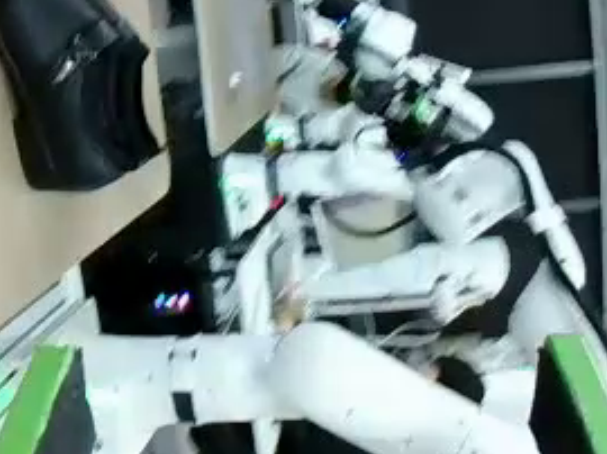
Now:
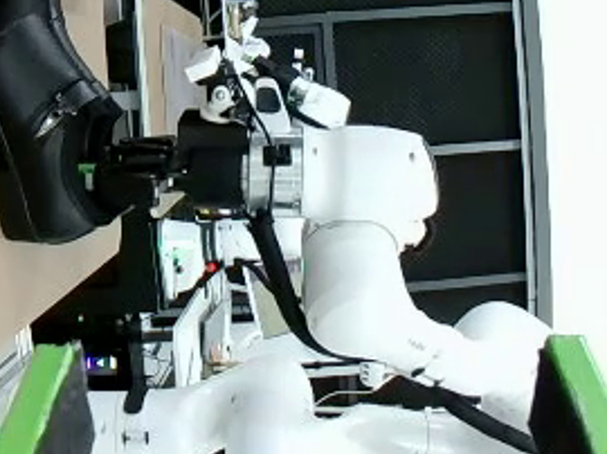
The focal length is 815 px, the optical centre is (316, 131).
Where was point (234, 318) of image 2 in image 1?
[307, 250]
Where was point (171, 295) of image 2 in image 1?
[236, 232]
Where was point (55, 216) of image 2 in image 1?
[80, 164]
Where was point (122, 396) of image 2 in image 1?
[172, 347]
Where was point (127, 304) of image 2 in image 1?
[194, 240]
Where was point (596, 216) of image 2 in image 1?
out of view
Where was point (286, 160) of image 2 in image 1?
moved
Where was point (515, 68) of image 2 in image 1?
out of view
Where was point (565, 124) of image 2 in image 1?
out of view
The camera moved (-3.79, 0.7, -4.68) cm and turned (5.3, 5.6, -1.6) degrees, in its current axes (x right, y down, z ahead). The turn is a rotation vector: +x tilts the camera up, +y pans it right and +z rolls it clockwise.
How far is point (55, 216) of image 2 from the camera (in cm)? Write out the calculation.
Match in image 1: (80, 164)
Lens distortion: too large to triangulate
Estimated depth: about 69.4 cm
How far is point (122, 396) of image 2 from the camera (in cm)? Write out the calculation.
Match in image 1: (172, 347)
Lens distortion: too large to triangulate
Estimated depth: about 98.6 cm
